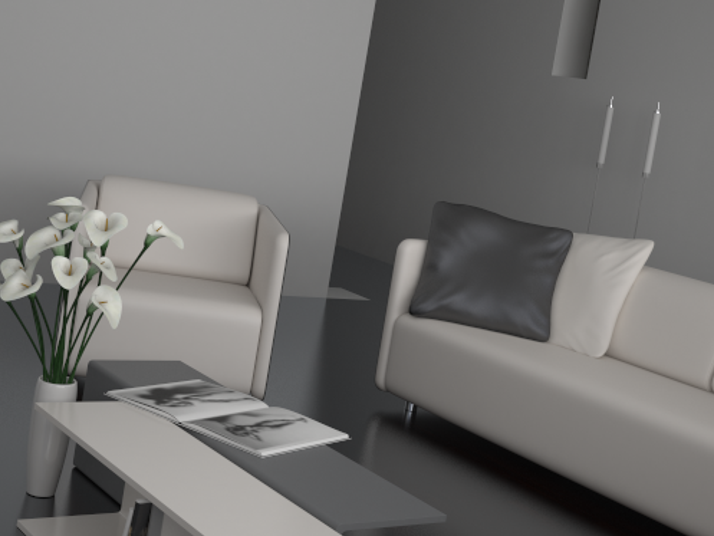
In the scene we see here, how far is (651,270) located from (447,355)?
866mm

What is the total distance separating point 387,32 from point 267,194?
9.42ft

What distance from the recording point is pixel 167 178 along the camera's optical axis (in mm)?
6543

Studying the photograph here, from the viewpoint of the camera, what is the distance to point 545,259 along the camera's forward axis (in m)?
4.91

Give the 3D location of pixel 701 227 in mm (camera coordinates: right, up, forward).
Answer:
(1852, 221, 6848)

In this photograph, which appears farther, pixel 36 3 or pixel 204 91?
pixel 204 91

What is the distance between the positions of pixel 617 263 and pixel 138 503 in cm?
265

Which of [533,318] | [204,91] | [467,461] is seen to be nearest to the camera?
[467,461]

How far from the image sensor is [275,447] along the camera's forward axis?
3071 mm

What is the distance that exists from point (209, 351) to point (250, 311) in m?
0.20

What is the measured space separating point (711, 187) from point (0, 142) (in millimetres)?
3700

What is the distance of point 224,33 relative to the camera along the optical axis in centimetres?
654

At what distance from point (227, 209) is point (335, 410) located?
0.91 meters

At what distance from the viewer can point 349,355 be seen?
5.82 metres

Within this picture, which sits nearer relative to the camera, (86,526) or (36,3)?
(86,526)

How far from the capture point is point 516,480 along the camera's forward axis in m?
4.31

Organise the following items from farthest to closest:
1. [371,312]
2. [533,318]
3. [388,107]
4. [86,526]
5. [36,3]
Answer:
[388,107] > [371,312] > [36,3] > [533,318] > [86,526]

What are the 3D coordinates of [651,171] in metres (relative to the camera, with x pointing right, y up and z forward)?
(1.66, 0.55, 7.16)

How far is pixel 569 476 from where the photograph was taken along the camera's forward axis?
4200mm

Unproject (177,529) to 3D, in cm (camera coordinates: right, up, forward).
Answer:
(-38, -55, 274)

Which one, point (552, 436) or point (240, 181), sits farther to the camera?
point (240, 181)

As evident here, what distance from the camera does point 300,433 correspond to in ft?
10.6

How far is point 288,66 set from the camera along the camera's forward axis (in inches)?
268
